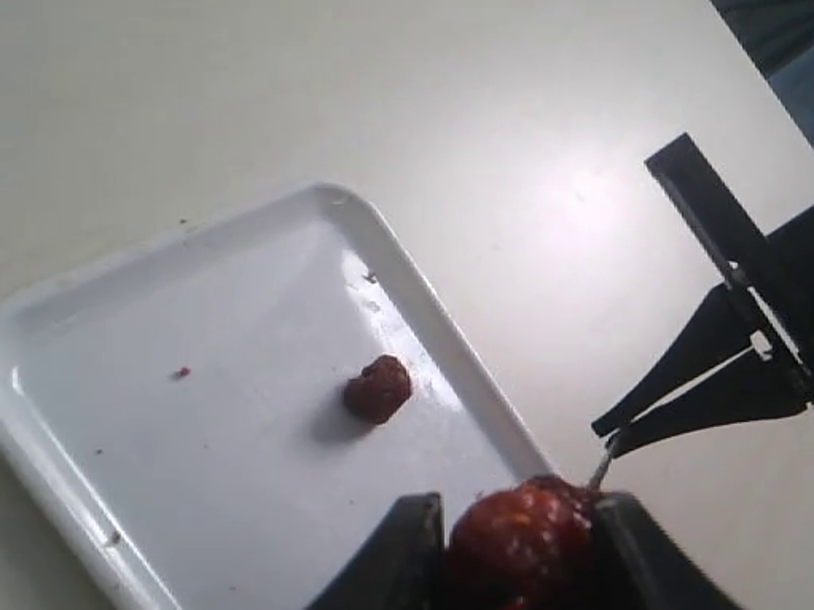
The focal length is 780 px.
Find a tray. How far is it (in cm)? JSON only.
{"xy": [179, 432], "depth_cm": 30.0}
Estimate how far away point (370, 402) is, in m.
0.342
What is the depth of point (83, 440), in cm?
27.9
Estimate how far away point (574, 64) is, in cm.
59.0
